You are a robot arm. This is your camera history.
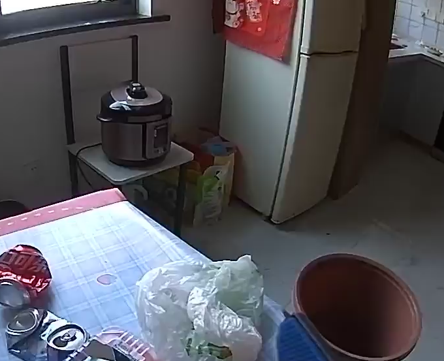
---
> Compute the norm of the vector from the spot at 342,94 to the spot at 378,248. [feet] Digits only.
2.6
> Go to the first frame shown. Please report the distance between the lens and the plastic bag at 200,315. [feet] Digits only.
1.5
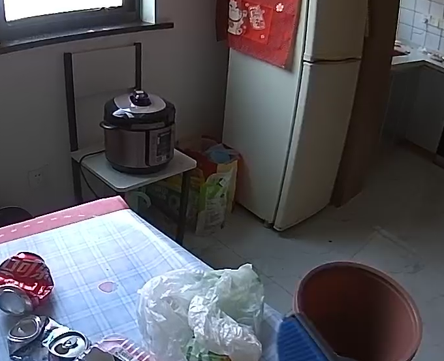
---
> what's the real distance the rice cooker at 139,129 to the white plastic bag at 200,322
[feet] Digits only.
3.4
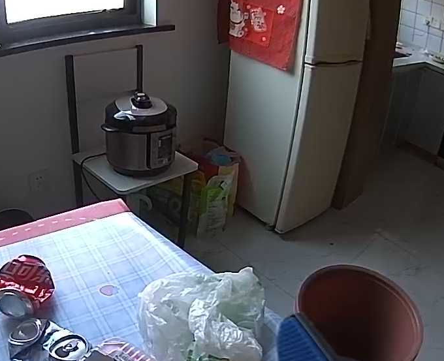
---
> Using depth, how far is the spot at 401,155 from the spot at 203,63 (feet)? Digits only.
6.7
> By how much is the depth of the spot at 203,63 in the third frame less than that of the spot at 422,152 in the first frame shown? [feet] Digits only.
3.9
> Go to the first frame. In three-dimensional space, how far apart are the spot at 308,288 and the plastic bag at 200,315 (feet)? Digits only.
1.1
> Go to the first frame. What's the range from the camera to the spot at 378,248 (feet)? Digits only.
6.5
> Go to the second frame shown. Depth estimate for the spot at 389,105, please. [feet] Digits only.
9.1
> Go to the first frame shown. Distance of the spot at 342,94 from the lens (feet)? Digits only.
6.3
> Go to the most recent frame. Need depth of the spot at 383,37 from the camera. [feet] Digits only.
6.2
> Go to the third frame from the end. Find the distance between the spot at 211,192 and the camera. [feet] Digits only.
6.1
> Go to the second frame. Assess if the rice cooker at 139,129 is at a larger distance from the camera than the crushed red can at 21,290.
Yes
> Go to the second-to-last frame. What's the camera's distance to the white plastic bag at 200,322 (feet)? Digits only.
1.5
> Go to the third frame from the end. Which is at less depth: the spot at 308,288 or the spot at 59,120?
spot at 308,288
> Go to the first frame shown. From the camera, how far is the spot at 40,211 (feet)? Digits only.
2.4
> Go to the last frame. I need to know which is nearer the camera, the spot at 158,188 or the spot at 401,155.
spot at 158,188
